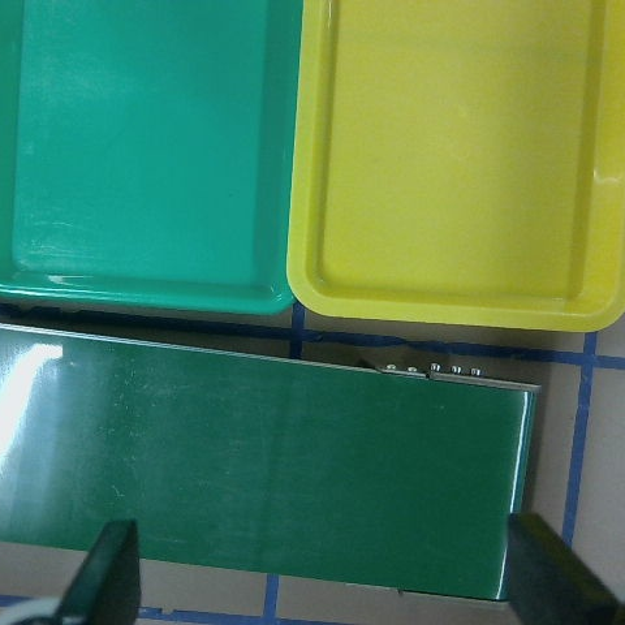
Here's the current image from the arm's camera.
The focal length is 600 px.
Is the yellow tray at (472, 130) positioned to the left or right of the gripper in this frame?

That's right.

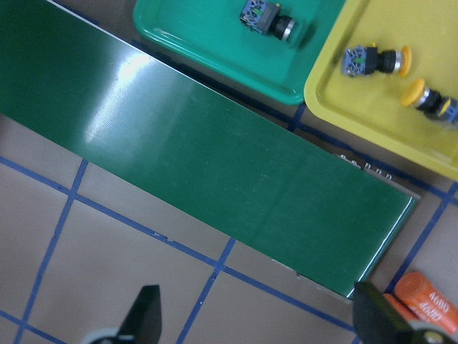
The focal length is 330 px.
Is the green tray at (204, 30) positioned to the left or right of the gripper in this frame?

That's left.

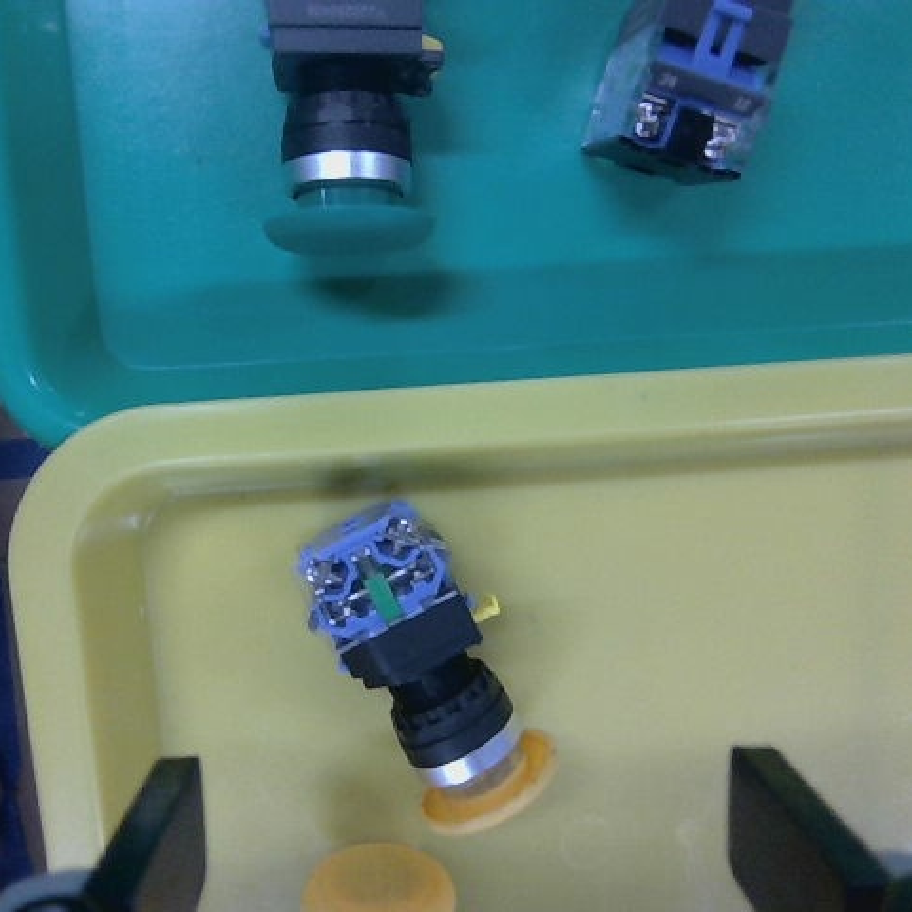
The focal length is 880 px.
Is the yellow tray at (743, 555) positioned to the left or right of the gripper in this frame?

That's right.

